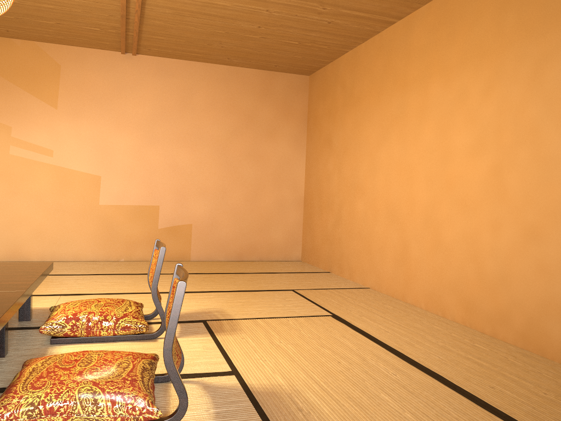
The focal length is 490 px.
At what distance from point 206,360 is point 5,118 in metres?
4.40

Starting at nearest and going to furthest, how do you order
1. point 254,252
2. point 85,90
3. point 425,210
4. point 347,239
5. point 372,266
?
1. point 425,210
2. point 372,266
3. point 347,239
4. point 85,90
5. point 254,252

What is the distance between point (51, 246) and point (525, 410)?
5199 millimetres

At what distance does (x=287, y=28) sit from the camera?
4735 mm

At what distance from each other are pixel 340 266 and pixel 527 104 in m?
2.89

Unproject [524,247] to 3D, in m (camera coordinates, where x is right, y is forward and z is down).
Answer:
(1.49, 2.97, 0.17)

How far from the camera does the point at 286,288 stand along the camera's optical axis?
4584 millimetres

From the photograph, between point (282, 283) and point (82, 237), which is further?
point (82, 237)

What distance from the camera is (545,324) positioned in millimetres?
2814

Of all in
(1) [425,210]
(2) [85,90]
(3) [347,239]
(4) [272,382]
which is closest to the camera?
(4) [272,382]

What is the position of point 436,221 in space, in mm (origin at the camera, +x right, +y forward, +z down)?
(1223, 3813, 12)

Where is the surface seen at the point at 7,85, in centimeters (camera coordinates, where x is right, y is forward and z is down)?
(-305, 543, -151)

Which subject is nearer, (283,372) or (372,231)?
(283,372)

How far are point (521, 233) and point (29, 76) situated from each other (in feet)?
17.3

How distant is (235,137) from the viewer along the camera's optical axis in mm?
6263

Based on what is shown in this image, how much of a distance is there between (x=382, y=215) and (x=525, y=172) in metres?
1.73

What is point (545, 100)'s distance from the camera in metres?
2.85

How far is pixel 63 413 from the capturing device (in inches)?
65.6

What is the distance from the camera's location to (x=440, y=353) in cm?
280

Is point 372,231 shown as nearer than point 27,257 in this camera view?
Yes

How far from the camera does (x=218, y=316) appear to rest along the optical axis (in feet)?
11.3

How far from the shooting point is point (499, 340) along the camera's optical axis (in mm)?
3124

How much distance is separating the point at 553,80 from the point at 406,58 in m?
1.65
